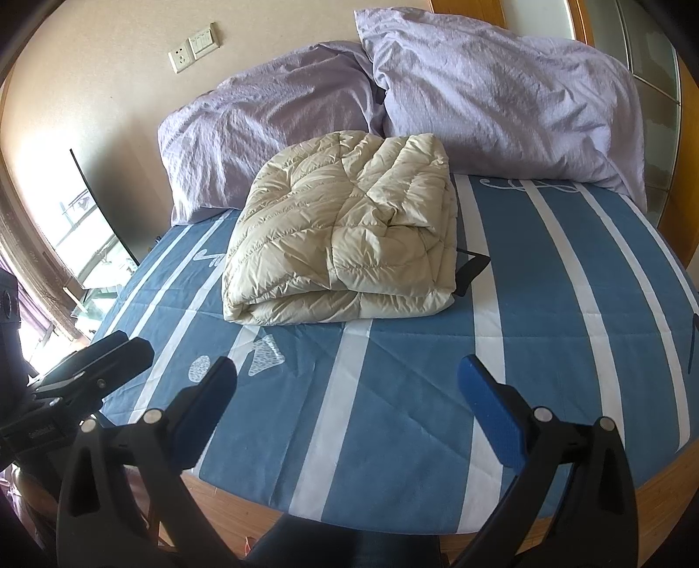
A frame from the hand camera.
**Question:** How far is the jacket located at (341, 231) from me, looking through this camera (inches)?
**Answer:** Roughly 9.6 in from the viewpoint.

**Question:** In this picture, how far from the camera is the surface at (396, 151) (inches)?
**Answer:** Estimated at 12.4 in.

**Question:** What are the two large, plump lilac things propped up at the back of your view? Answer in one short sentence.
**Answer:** They are pillows.

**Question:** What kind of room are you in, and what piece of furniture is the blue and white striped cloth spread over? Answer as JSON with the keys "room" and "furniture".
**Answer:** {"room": "bedroom", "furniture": "bed"}

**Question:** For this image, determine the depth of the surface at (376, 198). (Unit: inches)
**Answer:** 10.4 in.

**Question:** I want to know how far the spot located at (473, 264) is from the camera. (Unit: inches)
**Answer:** It's roughly 11.5 in from the lens.

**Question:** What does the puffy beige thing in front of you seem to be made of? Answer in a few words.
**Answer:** Quilted, padded fabric

